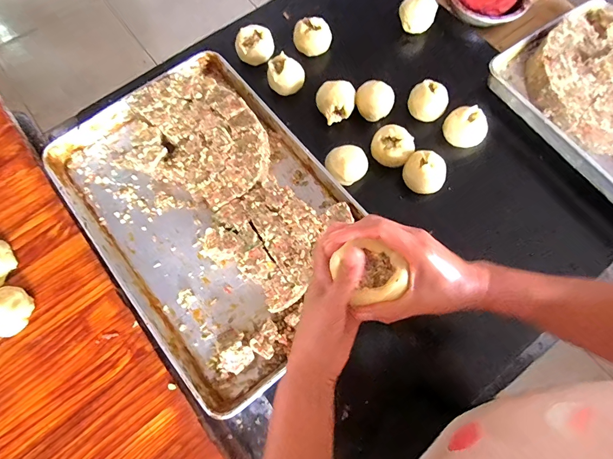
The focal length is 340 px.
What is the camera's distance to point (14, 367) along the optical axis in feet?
1.781

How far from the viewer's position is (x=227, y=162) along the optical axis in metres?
0.633

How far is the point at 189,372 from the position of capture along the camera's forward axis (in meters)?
0.545

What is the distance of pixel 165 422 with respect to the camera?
1.707 feet

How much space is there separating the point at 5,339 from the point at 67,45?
6.032 ft

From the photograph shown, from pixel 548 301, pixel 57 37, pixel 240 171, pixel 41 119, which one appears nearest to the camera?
pixel 548 301

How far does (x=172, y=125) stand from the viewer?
65.7 centimetres

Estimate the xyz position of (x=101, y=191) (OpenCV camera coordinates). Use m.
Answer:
(-0.402, -0.075, 0.673)

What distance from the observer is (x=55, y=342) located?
553mm

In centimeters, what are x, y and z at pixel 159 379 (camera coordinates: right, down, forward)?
(-23.0, 23.5, 53.8)

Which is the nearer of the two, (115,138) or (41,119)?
(115,138)

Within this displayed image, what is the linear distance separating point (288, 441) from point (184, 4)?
7.360 ft

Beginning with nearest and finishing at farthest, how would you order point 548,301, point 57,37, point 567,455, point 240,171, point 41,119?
point 567,455, point 548,301, point 240,171, point 41,119, point 57,37

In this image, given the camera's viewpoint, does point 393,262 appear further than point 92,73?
No

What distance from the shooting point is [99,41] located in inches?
68.03

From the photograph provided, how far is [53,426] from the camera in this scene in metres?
0.526

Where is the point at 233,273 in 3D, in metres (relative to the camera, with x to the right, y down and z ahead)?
(-0.134, 0.080, 0.630)

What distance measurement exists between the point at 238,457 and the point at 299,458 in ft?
1.008

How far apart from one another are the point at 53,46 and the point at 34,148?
5.090 feet

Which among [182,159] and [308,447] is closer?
[308,447]

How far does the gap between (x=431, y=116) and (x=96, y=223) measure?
2.251 feet

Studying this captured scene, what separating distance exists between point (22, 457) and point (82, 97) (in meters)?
1.473

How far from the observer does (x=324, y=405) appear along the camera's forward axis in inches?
12.15
